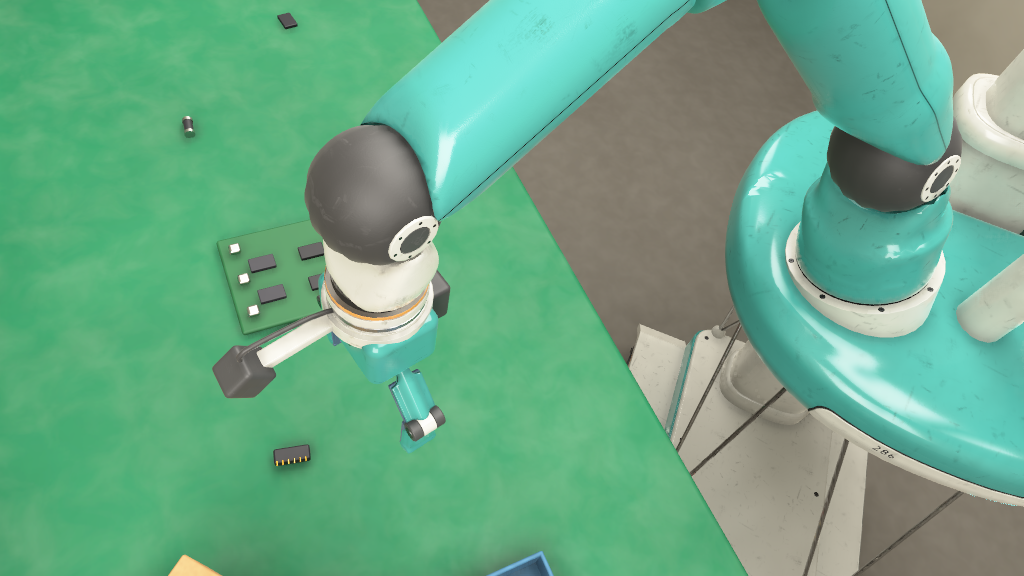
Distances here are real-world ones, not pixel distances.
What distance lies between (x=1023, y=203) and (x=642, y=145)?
1253 mm

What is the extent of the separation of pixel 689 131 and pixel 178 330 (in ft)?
5.573

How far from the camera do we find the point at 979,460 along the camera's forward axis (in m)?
0.724

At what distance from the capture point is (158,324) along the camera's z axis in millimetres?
727

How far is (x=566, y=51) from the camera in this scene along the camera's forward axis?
35.4 centimetres

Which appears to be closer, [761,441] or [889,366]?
[889,366]

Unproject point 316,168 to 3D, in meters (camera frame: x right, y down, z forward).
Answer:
(-0.096, -0.059, 0.362)

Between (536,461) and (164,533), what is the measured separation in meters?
0.332

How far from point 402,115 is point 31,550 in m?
0.513

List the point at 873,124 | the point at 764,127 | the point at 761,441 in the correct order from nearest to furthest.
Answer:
1. the point at 873,124
2. the point at 761,441
3. the point at 764,127

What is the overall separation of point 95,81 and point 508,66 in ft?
2.433

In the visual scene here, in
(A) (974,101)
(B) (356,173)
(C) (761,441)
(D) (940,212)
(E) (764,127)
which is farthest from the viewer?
(E) (764,127)

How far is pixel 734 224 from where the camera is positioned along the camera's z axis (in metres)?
0.872

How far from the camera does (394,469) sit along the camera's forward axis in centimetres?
68.6

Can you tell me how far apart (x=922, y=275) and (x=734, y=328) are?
3.497 ft

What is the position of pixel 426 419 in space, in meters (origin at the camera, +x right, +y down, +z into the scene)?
(-0.059, 0.091, 0.511)

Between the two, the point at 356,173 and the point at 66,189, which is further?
the point at 66,189

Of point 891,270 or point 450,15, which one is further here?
point 450,15

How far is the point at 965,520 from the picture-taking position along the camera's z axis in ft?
5.216

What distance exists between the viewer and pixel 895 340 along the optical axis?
0.765 meters

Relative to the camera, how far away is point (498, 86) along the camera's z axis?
1.152 feet

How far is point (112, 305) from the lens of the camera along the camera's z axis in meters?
0.730

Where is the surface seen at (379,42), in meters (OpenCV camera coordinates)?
(-0.179, -0.332, 0.998)
